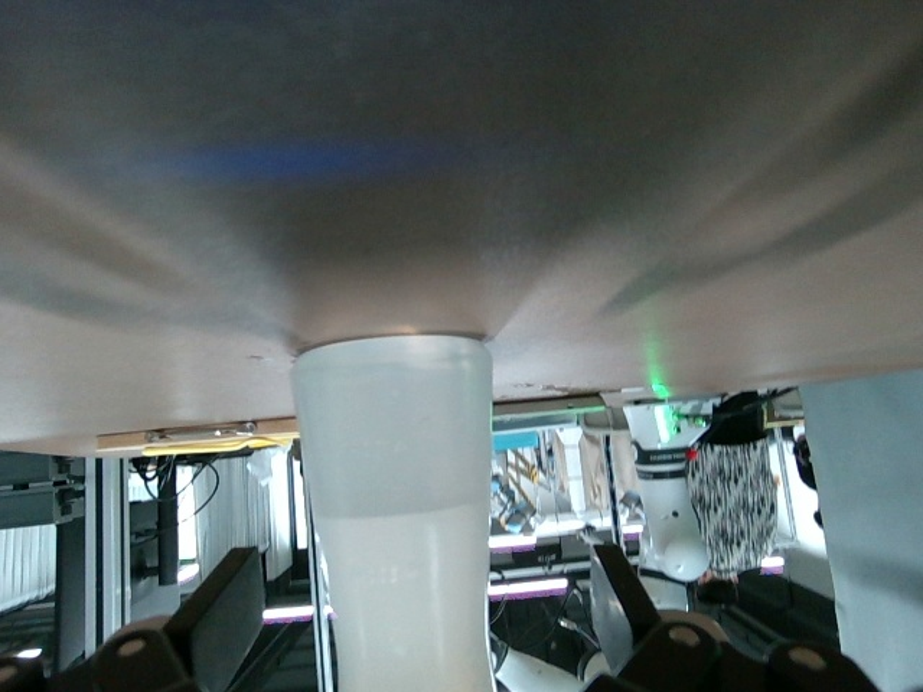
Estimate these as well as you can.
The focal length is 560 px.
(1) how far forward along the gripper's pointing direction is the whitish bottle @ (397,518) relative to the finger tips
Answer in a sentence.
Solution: The along-axis distance from the fingertips to the whitish bottle @ (397,518) works out to 0.6 cm.
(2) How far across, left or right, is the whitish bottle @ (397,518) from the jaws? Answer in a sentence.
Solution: The lateral shift required before the jaws line up with the whitish bottle @ (397,518) is 1.0 cm to the left.
